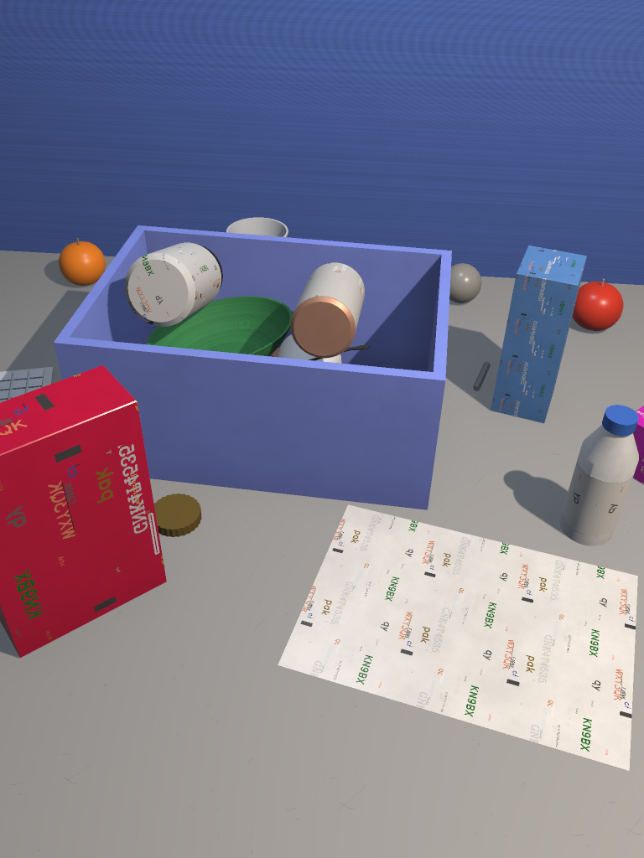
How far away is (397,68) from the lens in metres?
1.332

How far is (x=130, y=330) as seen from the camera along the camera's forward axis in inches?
38.18

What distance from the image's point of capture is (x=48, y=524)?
65.3 cm

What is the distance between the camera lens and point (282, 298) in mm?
1014

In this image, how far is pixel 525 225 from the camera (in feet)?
4.876

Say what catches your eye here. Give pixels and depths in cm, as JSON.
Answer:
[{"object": "cap", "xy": [177, 514], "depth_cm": 83.6}, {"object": "jar", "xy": [173, 283], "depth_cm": 84.1}]

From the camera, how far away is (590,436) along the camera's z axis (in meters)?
0.780

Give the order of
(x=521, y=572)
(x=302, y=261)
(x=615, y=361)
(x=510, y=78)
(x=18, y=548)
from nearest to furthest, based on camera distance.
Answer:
1. (x=18, y=548)
2. (x=521, y=572)
3. (x=302, y=261)
4. (x=615, y=361)
5. (x=510, y=78)

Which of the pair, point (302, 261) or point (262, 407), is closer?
point (262, 407)

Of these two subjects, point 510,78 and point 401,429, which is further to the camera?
point 510,78

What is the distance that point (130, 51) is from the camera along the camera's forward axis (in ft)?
4.428

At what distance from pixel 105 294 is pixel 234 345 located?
0.506 ft

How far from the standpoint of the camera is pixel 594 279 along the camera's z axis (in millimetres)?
1543

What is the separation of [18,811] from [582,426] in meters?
0.713

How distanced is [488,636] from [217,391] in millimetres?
345

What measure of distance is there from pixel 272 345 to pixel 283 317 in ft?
0.254

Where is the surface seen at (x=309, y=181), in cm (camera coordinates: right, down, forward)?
(-2.2, -44.6, 146.7)

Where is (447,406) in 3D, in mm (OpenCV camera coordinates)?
(154, -27, 1000)
